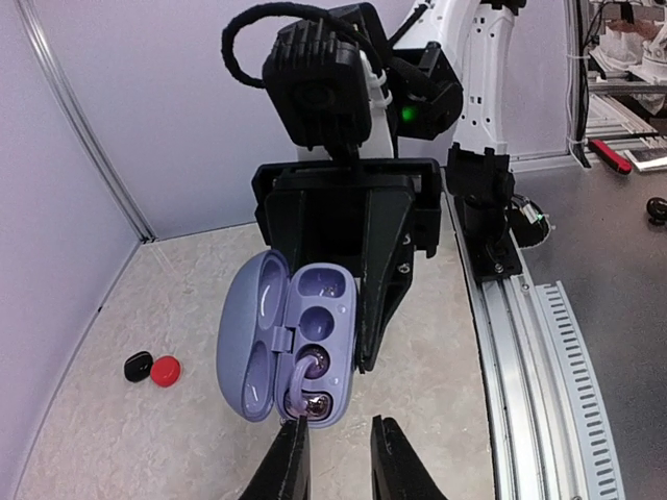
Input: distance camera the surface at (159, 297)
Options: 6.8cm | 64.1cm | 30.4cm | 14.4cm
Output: 64.1cm
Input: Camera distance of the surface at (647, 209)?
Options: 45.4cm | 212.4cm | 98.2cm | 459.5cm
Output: 45.4cm
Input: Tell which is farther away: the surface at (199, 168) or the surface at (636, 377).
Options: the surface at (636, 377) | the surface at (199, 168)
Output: the surface at (199, 168)
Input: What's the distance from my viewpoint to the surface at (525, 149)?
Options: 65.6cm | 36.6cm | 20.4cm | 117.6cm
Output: 65.6cm
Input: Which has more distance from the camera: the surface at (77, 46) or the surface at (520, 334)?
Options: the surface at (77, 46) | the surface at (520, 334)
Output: the surface at (77, 46)
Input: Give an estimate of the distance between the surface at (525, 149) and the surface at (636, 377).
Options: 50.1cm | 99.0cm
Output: 50.1cm
